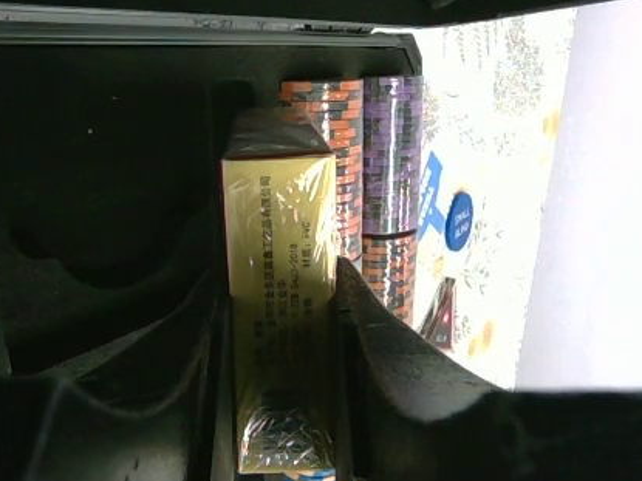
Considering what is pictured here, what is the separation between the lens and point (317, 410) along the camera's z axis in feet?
0.404

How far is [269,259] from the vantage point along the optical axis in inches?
4.44

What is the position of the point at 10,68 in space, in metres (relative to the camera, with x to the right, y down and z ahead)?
(-0.071, -0.039, 0.132)

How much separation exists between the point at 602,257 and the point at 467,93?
37.3cm

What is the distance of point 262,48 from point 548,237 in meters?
0.650

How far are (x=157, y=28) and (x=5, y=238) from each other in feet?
0.222

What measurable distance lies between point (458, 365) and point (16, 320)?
0.115 m

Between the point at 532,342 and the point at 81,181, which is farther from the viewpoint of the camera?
the point at 532,342

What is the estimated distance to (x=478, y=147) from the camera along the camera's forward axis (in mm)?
512

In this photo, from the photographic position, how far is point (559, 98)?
27.35 inches

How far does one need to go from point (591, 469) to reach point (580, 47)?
793mm

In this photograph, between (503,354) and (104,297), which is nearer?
(104,297)

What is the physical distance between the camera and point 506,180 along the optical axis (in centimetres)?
59.0

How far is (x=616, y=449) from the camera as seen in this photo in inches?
1.47

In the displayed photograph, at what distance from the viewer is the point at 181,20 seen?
163 mm

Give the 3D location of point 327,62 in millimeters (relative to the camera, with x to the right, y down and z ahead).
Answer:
(2, -68, 227)

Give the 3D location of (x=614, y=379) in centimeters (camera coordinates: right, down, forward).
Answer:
(34.8, 16.4, 74.4)

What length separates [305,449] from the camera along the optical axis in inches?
4.92

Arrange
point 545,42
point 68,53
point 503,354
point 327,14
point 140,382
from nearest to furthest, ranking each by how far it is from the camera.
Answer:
point 140,382
point 68,53
point 327,14
point 545,42
point 503,354

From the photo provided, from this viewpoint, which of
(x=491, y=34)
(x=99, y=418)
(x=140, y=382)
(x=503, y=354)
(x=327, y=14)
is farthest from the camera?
(x=503, y=354)

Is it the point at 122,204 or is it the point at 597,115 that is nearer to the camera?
the point at 122,204

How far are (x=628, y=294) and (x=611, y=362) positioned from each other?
0.085m

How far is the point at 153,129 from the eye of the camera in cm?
17.7
